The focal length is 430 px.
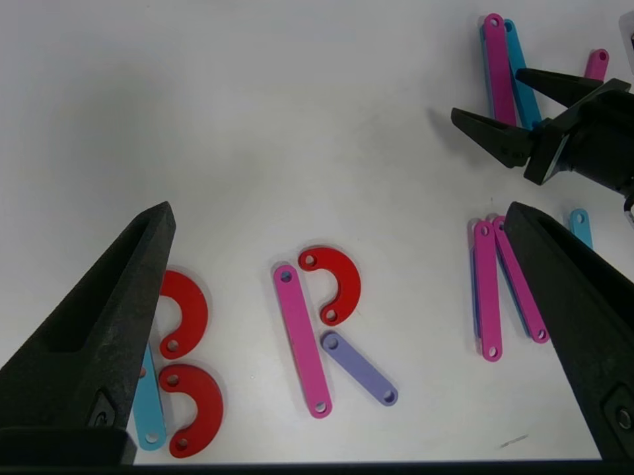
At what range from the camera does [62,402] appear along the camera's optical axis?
6.7cm

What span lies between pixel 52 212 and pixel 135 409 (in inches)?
6.45

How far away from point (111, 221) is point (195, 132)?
0.323ft

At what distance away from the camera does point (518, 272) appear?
0.408m

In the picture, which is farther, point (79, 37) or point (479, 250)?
point (479, 250)

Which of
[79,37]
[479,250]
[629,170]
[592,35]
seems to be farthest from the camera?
[592,35]

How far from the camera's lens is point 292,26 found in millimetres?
377

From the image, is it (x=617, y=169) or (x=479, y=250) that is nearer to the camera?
(x=617, y=169)

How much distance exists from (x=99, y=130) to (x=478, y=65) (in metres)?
0.355

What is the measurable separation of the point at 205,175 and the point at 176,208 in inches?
1.42

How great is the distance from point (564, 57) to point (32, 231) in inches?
20.80

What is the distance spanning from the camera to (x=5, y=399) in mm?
66

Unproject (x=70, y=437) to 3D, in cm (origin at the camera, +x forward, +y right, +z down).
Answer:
(6.0, -3.5, 2.9)

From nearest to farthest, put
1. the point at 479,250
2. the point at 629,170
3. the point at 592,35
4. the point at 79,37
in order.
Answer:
1. the point at 629,170
2. the point at 79,37
3. the point at 479,250
4. the point at 592,35

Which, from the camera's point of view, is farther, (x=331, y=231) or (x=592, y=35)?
(x=592, y=35)

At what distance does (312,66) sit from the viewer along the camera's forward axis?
0.379 meters

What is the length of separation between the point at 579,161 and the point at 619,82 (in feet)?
0.230

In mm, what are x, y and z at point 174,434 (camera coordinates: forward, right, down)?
(335, -113, 156)

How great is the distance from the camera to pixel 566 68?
0.447 meters

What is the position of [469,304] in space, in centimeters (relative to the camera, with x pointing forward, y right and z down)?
(40.5, 14.4, 6.3)

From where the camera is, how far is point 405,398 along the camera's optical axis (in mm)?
386

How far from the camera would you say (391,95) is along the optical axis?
39.6 centimetres

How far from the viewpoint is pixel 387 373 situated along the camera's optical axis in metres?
0.382
